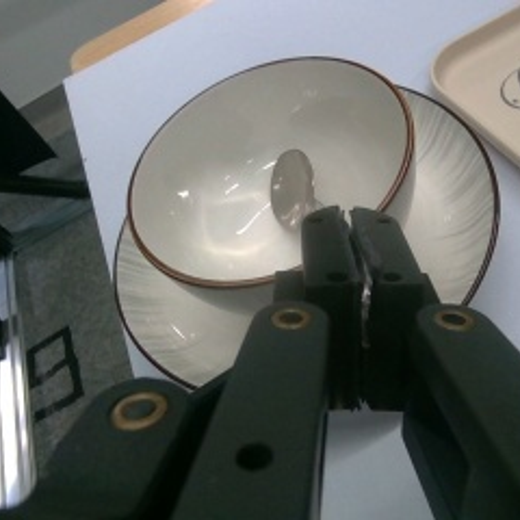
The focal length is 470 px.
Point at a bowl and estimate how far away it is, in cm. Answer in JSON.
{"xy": [213, 163], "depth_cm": 21.8}
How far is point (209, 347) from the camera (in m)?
0.203
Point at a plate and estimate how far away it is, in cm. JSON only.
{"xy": [445, 196], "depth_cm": 22.0}
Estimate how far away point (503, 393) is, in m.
0.062
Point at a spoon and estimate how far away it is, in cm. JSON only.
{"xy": [293, 187], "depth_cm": 21.3}
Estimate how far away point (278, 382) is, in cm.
6.4
